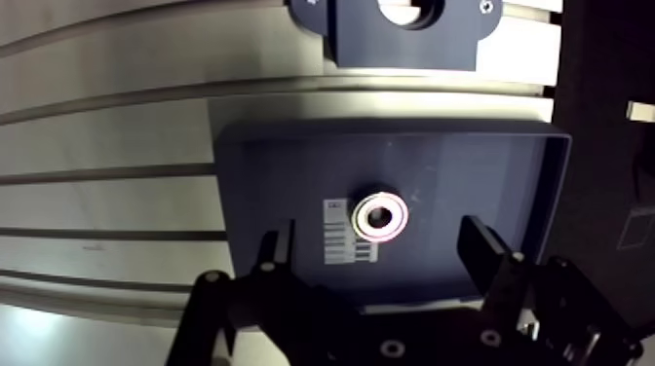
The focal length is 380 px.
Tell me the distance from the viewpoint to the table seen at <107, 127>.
Approximately 21.2 cm
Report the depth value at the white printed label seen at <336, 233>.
Approximately 24.1 cm
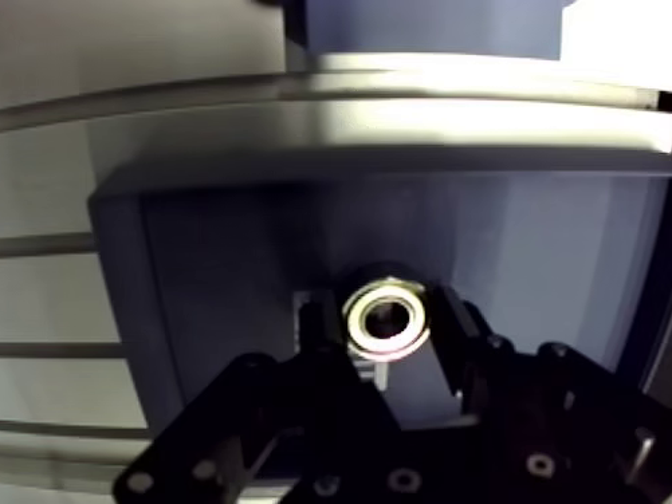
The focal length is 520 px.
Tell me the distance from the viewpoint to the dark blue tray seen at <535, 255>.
Approximately 18.5 cm
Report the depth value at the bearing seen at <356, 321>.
Approximately 17.6 cm
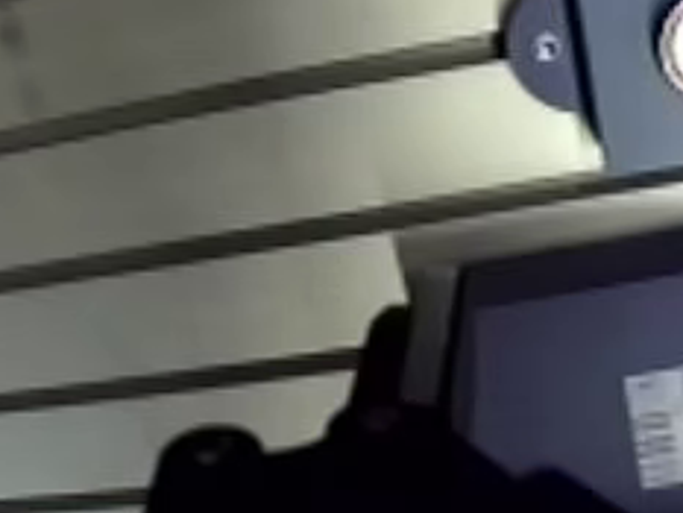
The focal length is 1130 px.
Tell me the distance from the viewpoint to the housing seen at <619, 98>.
Approximately 30.6 cm
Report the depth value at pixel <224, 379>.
Approximately 40.2 cm
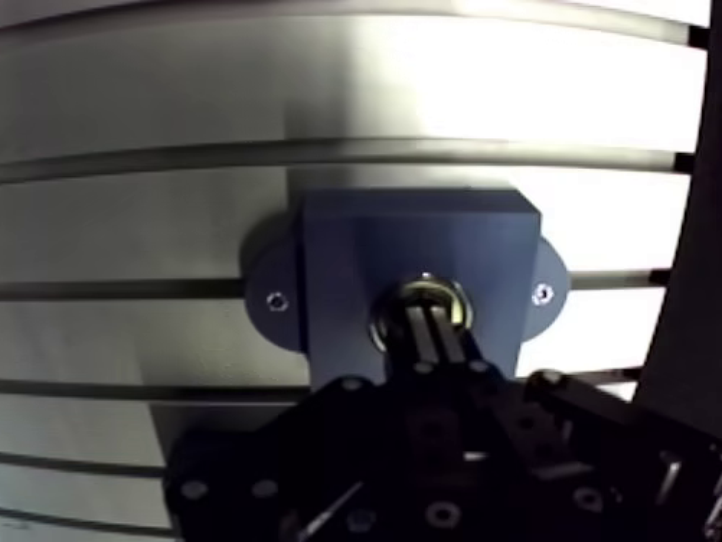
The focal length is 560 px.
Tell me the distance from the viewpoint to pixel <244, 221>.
Approximately 18.7 cm
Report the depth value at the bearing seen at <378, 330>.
Approximately 17.6 cm
